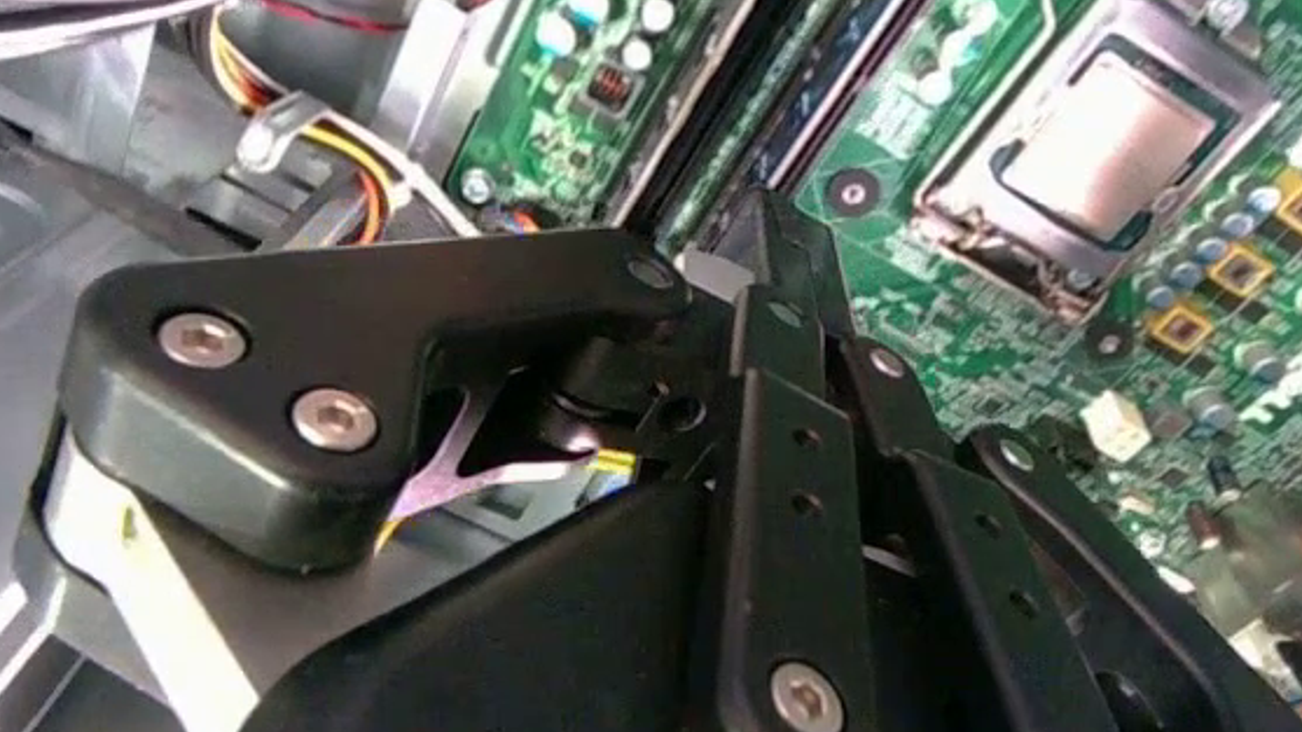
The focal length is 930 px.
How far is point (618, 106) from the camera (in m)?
0.195
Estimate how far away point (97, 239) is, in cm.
15.3
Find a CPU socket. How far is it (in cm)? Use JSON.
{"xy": [1055, 188], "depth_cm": 19.9}
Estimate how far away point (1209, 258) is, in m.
0.203
